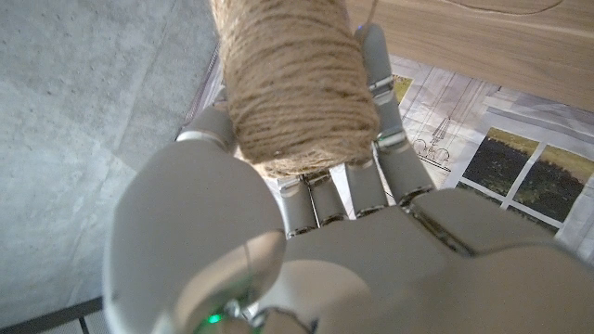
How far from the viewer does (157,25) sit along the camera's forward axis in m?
0.79

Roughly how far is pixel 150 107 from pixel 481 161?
3.759 feet

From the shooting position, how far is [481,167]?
448 mm

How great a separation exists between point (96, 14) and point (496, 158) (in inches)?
45.86

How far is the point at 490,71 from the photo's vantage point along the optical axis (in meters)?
0.44

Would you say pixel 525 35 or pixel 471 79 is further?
pixel 471 79

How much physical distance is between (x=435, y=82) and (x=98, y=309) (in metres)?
1.72

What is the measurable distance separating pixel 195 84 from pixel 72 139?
0.50m

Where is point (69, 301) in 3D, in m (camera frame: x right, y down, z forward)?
(-1.114, 0.591, 1.032)

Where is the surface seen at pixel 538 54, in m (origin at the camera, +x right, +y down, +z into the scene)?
(0.416, -0.183, 0.349)

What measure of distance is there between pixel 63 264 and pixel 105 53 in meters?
0.88

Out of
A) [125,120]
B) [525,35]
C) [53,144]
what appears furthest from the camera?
[125,120]

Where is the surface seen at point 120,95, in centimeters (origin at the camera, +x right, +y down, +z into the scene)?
(-66.9, -27.5, 80.1)

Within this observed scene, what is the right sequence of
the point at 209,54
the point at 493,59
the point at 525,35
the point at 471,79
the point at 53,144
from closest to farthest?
1. the point at 525,35
2. the point at 493,59
3. the point at 471,79
4. the point at 53,144
5. the point at 209,54

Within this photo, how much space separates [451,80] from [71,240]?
4.920ft

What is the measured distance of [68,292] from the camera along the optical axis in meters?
1.01

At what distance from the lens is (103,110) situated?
78.5 cm

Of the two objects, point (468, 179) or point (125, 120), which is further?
point (125, 120)

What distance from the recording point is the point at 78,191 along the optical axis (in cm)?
84.4

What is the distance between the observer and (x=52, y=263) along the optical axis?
897 millimetres

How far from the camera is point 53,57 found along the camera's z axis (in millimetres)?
634

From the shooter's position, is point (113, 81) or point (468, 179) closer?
point (468, 179)

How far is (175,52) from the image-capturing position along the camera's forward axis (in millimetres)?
874
